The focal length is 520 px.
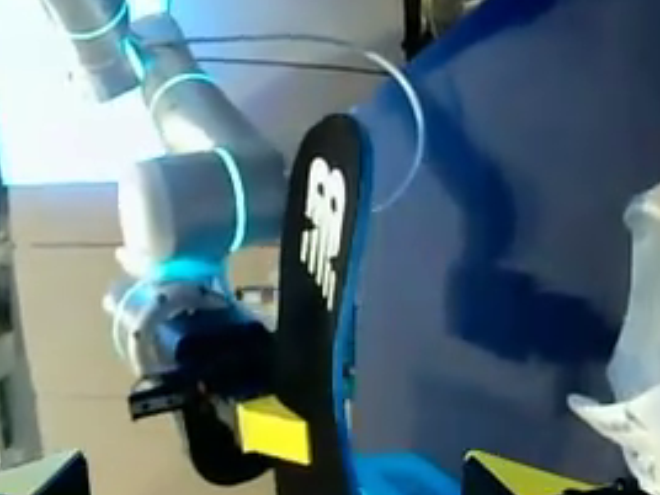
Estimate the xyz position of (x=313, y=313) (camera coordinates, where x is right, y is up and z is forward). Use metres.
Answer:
(-0.006, -0.027, 0.214)

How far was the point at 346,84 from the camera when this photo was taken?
2.301 meters

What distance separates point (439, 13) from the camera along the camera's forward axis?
221.1 centimetres

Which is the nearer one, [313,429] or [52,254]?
[313,429]

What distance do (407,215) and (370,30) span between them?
1.734 meters

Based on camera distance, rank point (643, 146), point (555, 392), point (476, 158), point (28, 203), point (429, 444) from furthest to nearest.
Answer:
point (28, 203), point (429, 444), point (476, 158), point (555, 392), point (643, 146)

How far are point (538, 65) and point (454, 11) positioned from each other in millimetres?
1781

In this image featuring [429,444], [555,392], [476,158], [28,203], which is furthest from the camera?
[28,203]

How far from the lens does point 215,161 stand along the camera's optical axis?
0.466 meters

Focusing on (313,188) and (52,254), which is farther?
(52,254)

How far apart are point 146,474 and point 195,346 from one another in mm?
2472

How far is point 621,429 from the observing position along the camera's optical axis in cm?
23.7

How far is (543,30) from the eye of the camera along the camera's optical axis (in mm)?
505

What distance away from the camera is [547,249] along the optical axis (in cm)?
52.1

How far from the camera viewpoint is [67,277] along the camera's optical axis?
209.1 cm

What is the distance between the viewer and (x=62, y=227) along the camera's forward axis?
2.029m

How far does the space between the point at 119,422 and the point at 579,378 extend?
233.1cm

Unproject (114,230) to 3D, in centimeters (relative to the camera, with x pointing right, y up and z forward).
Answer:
(-91.8, 7.8, 209.7)

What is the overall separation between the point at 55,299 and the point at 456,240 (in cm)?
198.4

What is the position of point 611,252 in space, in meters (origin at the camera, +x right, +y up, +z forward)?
(0.260, -0.003, 0.429)

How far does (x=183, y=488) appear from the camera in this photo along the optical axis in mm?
2424

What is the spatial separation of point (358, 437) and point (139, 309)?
30.97 inches

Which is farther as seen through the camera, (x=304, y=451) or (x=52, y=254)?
(x=52, y=254)
